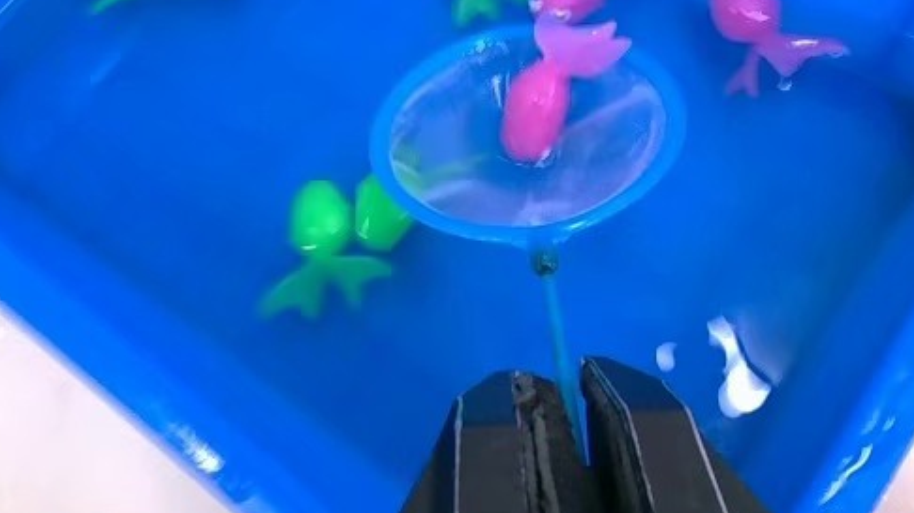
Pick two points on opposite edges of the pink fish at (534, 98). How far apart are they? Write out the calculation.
Real size ≈ 3.6 cm
Endpoints: (503, 142), (587, 26)
Size in the image = √((587 - 503)² + (142 - 26)²) = 143 px
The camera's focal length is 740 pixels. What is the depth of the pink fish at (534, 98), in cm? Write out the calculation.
Distance = focal length × real size / size in the image = 740 × 3.6 / 143 = 18.6 cm
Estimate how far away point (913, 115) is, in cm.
19.9
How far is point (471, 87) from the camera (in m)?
0.18
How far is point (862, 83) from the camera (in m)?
0.20
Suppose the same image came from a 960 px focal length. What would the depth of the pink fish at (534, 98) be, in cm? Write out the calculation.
Distance = focal length × real size / size in the image = 960 × 3.6 / 143 = 24.2 cm
